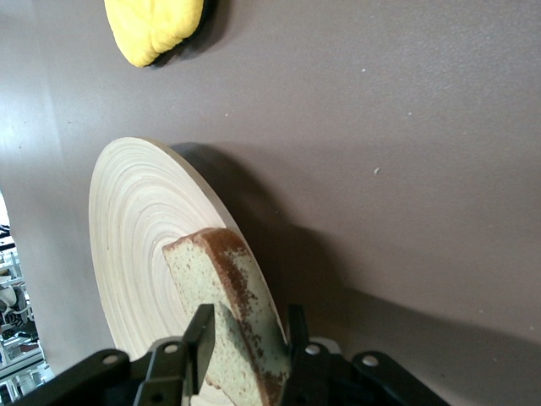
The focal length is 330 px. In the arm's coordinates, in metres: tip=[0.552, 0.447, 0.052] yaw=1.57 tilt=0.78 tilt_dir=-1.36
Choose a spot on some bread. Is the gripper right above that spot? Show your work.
Bread: at (241, 321)
Spot straight below the gripper: (251, 323)
Error right in the picture ≈ 0.003 m
Error up in the picture ≈ 0.007 m
Picture right, in the arm's axes = (cos(yaw), sin(yaw)) = (cos(1.57), sin(1.57)) = (0.001, 1.000)
Picture up, in the arm's axes = (-sin(yaw), cos(yaw)) = (-1.000, 0.001)
Move = error right · picture right + error up · picture up = 0.003 · (0.001, 1.000) + 0.007 · (-1.000, 0.001) = (-0.007, 0.003) m
New position = tip + move = (0.552, 0.447) + (-0.007, 0.003) = (0.545, 0.450) m
Length of the move = √((-0.007)² + 0.003²) = 0.008 m
Lined up (within 0.02 m)? 0.008 < 0.02, so yes
